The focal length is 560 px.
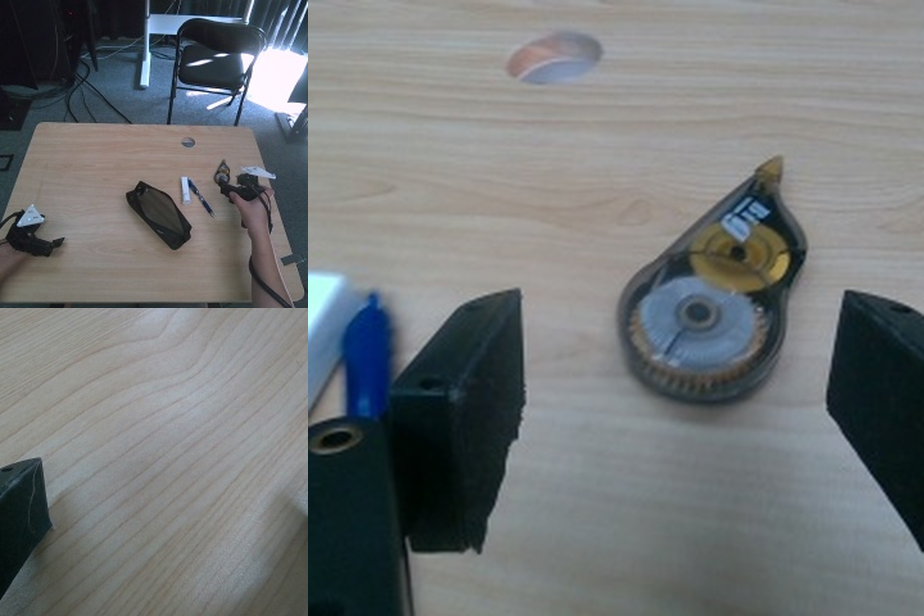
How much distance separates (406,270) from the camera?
8.07 inches

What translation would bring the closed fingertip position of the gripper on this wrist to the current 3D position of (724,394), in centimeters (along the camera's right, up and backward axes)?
(2.1, -1.8, -4.5)

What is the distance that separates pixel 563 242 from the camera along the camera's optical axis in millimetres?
205

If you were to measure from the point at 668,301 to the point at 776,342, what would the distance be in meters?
0.03

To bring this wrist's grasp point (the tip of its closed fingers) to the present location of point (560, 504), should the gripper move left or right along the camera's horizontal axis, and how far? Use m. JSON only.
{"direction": "left", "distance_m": 0.025}

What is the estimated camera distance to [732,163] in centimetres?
22.0

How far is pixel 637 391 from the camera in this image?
0.17 meters

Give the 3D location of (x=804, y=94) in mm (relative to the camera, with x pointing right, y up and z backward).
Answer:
(82, 94, -242)

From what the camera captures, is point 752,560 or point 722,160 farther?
point 722,160

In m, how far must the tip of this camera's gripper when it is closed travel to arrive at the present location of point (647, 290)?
0.06

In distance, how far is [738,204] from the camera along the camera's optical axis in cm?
18.3

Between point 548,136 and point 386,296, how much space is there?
0.10 meters

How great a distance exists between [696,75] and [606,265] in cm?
11.9

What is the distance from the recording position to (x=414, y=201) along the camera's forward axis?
8.97 inches

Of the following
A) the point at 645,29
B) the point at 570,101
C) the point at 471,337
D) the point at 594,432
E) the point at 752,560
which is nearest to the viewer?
the point at 471,337

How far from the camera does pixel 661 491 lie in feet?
0.48

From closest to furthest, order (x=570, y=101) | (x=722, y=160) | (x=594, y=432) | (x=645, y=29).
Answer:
(x=594, y=432)
(x=722, y=160)
(x=570, y=101)
(x=645, y=29)

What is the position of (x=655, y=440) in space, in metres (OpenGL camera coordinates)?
(0.011, -0.037, -0.156)

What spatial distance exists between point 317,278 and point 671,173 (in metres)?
0.13

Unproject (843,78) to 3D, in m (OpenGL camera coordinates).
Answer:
(0.101, 0.102, -0.245)

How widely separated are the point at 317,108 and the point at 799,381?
263 millimetres

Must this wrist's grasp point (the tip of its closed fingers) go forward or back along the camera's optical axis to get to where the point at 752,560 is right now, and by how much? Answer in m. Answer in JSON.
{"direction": "forward", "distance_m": 0.023}

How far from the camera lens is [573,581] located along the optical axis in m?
0.14

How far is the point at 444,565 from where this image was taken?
0.468ft

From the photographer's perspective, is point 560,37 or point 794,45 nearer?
point 794,45

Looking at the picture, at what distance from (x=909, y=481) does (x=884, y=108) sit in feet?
0.66

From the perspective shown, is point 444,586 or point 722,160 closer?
point 444,586
